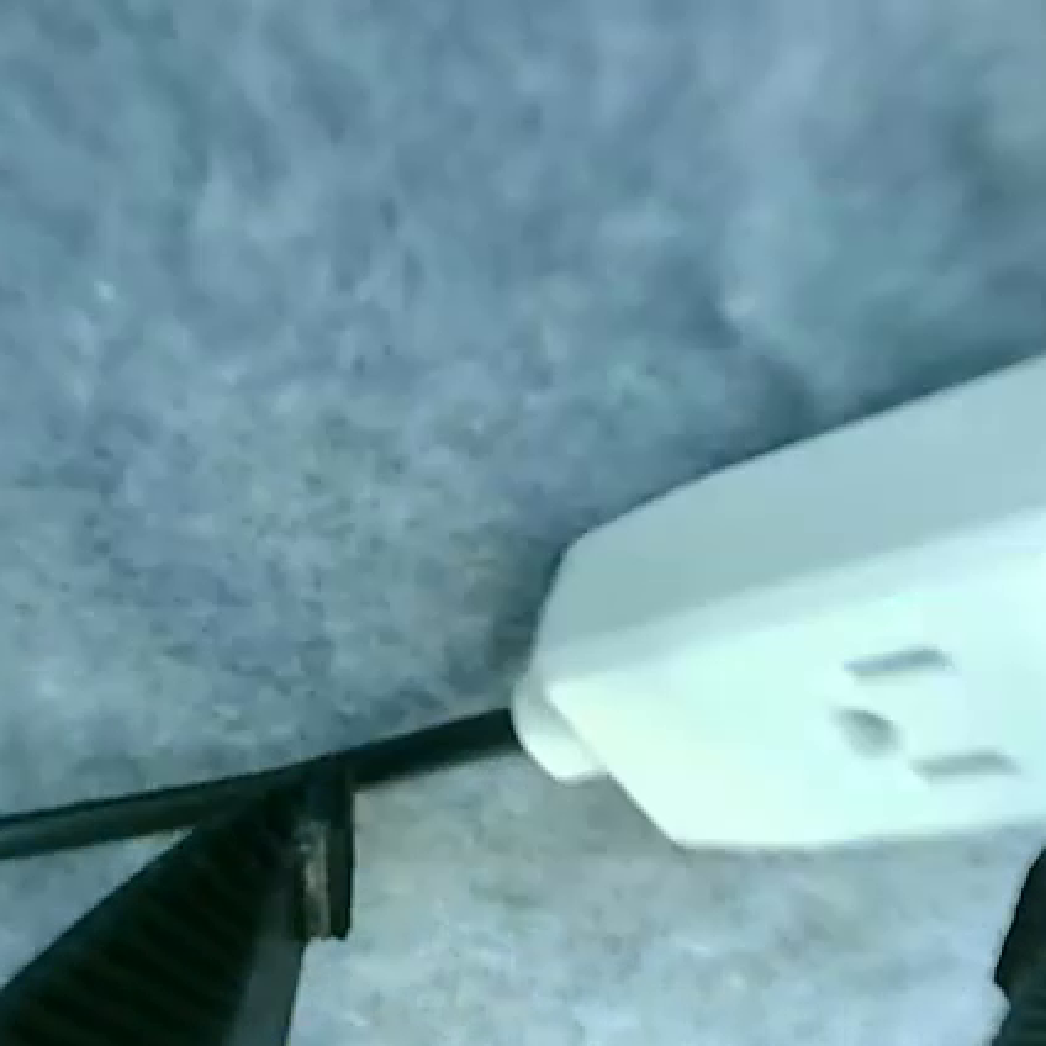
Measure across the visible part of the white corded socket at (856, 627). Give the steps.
Actual size ≈ 3.1 cm
Edge pixels: (839, 431), (875, 837)
Size in pixels = √((875 - 839)² + (837 - 431)²) = 408 px
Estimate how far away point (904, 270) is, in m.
0.080
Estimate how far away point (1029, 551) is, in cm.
6.5
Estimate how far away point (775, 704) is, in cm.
7.9
